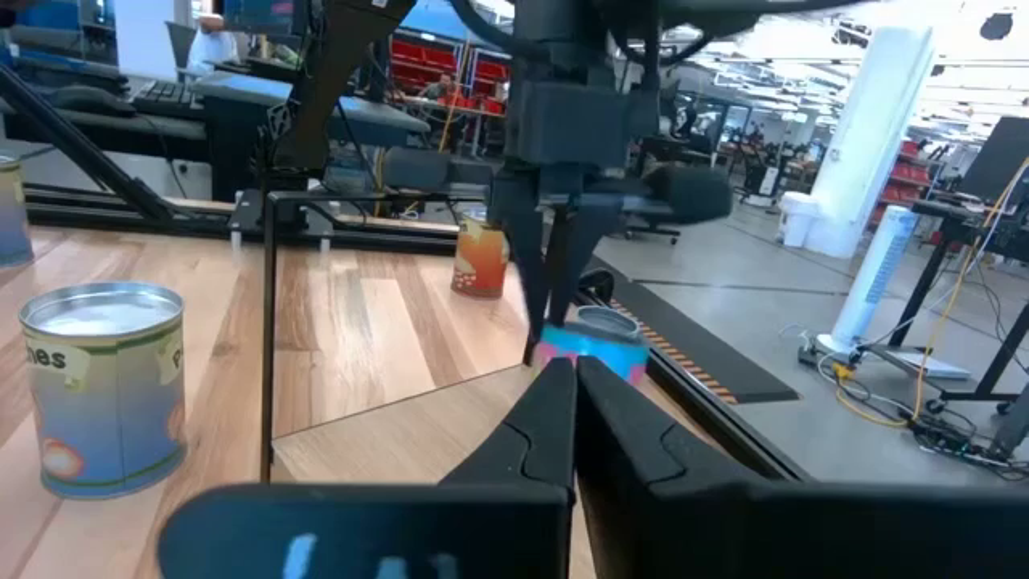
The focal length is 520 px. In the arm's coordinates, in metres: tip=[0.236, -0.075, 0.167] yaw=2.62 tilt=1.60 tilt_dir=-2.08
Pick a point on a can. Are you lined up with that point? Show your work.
Can: at (102, 328)
Going straight down, the gripper lands: below the image
Gap right in the image ≈ -0.207 m
Gap up in the image ≈ 0.140 m
Image right, in the arm's axes = (cos(yaw), sin(yaw)) = (cos(2.62), sin(2.62)) = (-0.867, 0.498)
Image up, in the arm's axes = (-sin(yaw), cos(yaw)) = (-0.498, -0.867)
Move = gap right * image right + gap up * image up = -0.207 * (-0.867, 0.498) + 0.140 * (-0.498, -0.867) = (0.110, -0.224) m
Goal = tip + move = (0.236, -0.075) + (0.110, -0.224) = (0.346, -0.299) m
Distance to move = sqrt(0.110^2 + (-0.224)^2) = 0.250 m
Lined up (within 0.02 m)? 0.250 >= 0.02, so no
